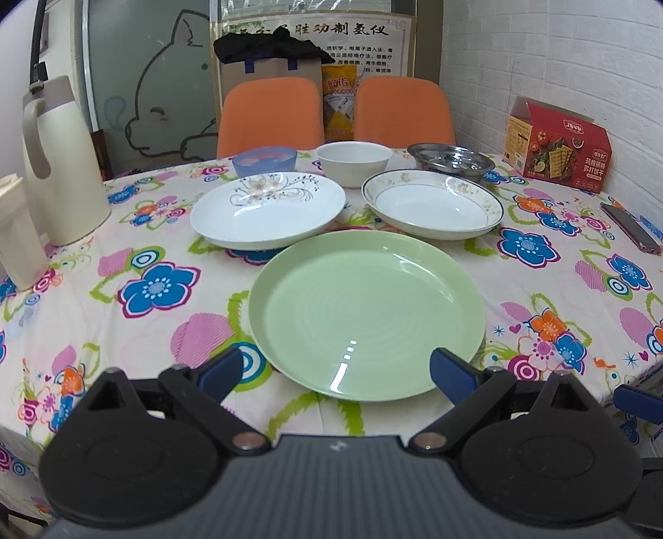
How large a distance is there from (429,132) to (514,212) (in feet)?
2.352

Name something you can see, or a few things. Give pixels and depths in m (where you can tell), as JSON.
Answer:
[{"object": "red cracker box", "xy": [557, 147], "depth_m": 0.471}, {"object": "green plate", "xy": [367, 314], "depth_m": 0.241}, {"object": "phone", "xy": [632, 228]}, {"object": "steel bowl", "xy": [451, 159], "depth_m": 0.480}, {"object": "blue bowl", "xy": [265, 159]}, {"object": "cream jug", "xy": [57, 165]}]

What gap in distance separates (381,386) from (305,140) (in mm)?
904

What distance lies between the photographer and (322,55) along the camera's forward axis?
3.390 ft

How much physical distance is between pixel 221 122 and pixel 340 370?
99.6cm

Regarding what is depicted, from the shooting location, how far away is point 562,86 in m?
0.549

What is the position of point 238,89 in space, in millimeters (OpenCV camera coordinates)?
(-354, -630, 865)

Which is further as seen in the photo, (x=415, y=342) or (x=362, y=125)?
(x=362, y=125)

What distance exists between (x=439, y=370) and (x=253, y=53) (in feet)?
4.356

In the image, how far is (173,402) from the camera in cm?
7.4

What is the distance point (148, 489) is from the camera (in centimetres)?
3.8

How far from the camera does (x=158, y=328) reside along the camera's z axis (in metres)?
0.221

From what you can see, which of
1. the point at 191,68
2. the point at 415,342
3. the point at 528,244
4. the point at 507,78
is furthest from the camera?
the point at 191,68

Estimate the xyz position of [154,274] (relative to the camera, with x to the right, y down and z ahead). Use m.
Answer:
(-0.196, -0.002, 0.278)

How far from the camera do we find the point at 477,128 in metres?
1.037

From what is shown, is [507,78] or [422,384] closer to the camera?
[422,384]

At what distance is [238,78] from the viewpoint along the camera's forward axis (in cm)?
103.3

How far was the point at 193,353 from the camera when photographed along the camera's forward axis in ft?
0.670
